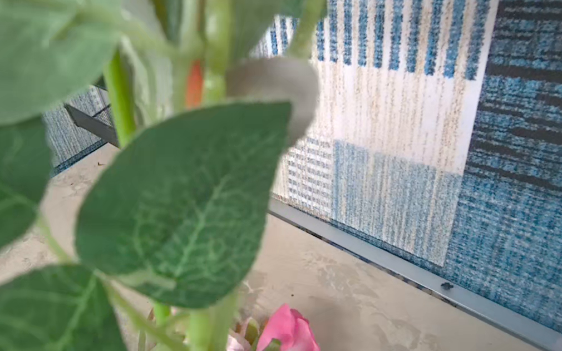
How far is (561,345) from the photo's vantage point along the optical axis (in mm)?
387

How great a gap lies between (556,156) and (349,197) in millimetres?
196

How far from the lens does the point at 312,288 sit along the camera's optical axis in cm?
42.5

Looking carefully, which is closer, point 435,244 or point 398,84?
point 398,84

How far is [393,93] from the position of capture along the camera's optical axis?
0.384 metres

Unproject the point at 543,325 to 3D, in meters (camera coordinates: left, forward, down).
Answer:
(-0.233, 0.402, 0.128)

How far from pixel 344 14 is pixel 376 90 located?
7.5 cm

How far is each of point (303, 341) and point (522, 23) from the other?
268 mm

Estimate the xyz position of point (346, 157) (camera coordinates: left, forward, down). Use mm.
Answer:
(-70, 456, -19)

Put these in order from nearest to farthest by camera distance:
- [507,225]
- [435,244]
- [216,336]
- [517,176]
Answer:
1. [216,336]
2. [517,176]
3. [507,225]
4. [435,244]

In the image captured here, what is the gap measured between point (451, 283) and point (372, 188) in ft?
0.396

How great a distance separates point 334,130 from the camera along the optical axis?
17.62 inches

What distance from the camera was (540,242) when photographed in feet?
1.228

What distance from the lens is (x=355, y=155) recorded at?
1.460 feet

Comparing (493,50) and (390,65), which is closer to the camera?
(493,50)

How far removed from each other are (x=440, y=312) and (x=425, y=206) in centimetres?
9.7

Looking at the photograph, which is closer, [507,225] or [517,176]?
[517,176]

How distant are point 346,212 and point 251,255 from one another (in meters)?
0.436

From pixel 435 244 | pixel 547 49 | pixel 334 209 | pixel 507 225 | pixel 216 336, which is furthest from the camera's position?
pixel 334 209

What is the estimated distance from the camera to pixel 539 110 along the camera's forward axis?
0.324 m

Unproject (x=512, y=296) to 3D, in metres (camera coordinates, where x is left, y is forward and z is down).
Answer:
(-0.215, 0.416, 0.109)

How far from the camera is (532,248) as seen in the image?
1.252 feet

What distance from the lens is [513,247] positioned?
39.1 cm
